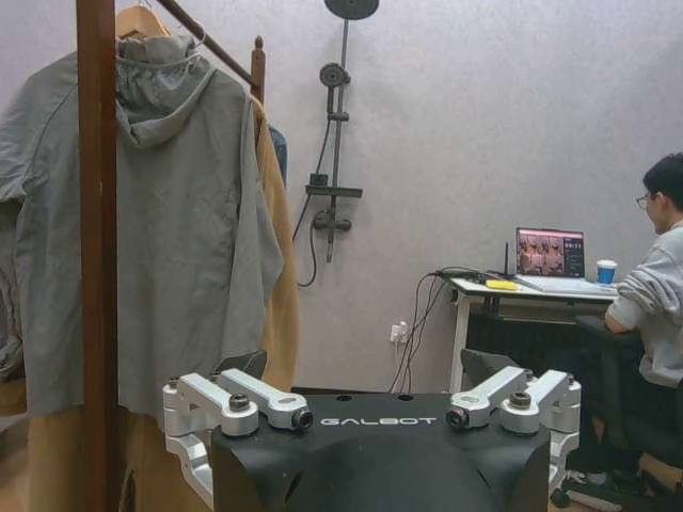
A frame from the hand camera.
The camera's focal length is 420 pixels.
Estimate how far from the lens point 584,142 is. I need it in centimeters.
213.0cm
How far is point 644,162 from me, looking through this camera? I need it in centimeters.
214.0cm
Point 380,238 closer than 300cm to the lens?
Yes
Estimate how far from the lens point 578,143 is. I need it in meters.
2.130m
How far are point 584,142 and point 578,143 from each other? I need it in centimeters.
2.8cm
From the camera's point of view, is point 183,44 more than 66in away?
No
